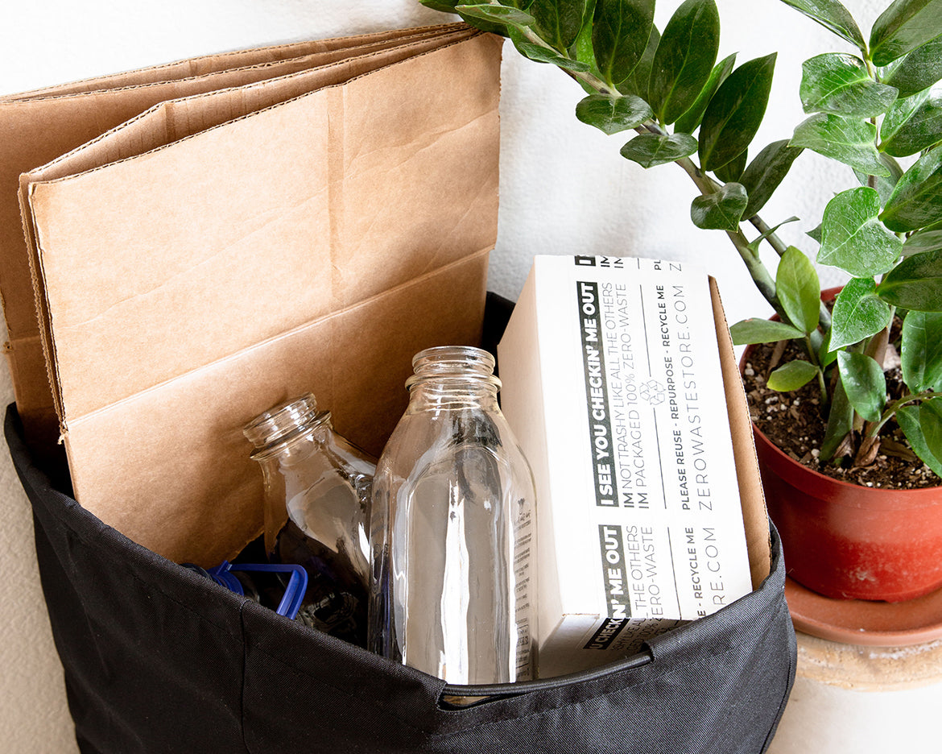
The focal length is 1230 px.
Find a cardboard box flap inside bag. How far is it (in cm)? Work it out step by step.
Location: (259, 272)
Endpoints: (71, 457), (497, 46)
Apparent size = √((497 - 71)² + (457 - 46)²) = 592 px
Real size ≈ 36.5 cm
Distance = focal length · real size / apparent size = 1230 · 36.5 / 592 = 75.8 cm
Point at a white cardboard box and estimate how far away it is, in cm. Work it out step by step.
Location: (622, 452)
Endpoints: (609, 259), (637, 647)
Apparent size = √((637 - 609)² + (647 - 259)²) = 389 px
Real size ≈ 23.3 cm
Distance = focal length · real size / apparent size = 1230 · 23.3 / 389 = 73.7 cm
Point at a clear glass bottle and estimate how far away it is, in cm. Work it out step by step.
Location: (452, 530)
Endpoints: (449, 345), (458, 682)
Apparent size = √((458 - 449)² + (682 - 345)²) = 337 px
Real size ≈ 19.5 cm
Distance = focal length · real size / apparent size = 1230 · 19.5 / 337 = 71.2 cm
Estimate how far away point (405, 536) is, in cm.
71.7
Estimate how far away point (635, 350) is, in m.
0.77
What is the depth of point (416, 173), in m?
0.82
